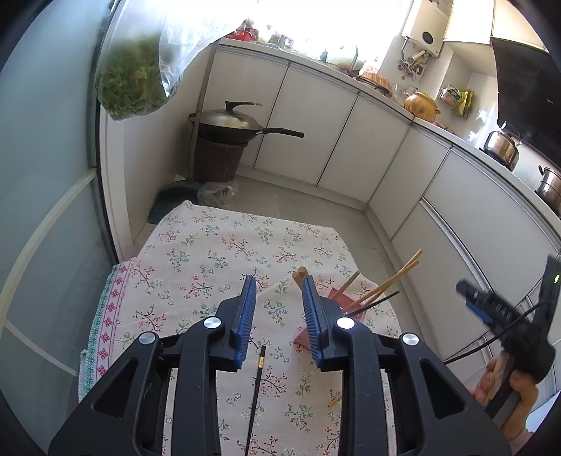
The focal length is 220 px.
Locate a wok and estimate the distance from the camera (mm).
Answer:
(231, 124), 789 mm

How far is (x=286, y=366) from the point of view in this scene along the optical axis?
0.989 ft

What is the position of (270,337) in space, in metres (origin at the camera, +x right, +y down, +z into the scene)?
(-0.017, 0.185, 0.336)

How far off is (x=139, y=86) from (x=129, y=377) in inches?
8.16

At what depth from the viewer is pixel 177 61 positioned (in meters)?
0.135

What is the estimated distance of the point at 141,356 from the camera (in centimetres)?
5.3

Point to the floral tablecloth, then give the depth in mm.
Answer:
(217, 253), 433 mm

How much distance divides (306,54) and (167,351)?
5.921ft

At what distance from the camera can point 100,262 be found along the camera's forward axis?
0.309 metres

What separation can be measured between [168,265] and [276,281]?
8.47 inches

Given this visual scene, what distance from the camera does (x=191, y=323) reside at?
0.307m

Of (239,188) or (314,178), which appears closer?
(239,188)

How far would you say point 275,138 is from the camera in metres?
1.111

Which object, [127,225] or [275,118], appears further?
[275,118]

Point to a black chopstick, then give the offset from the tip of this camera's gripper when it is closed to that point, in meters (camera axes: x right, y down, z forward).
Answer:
(256, 389), offset (-0.036, 0.203, 0.125)

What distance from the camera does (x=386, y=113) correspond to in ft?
3.307

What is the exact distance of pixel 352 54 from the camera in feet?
3.472

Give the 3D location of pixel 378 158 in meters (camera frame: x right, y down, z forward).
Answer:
(0.610, -0.438, 1.193)

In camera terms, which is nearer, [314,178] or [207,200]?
[207,200]

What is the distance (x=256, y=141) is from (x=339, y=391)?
115.4 centimetres
